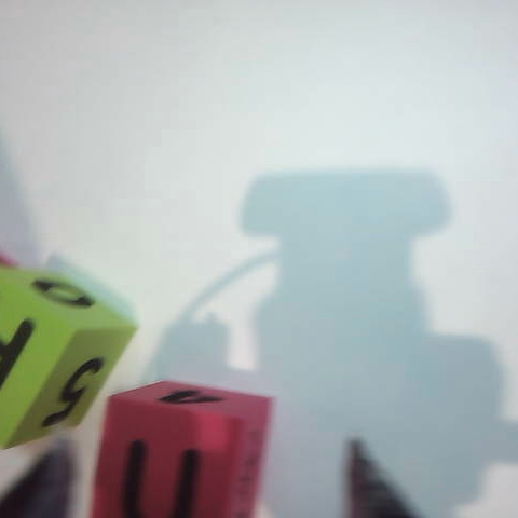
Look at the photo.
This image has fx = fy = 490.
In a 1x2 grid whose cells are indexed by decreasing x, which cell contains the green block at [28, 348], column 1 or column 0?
Column 1.
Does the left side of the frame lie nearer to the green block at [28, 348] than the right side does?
Yes.
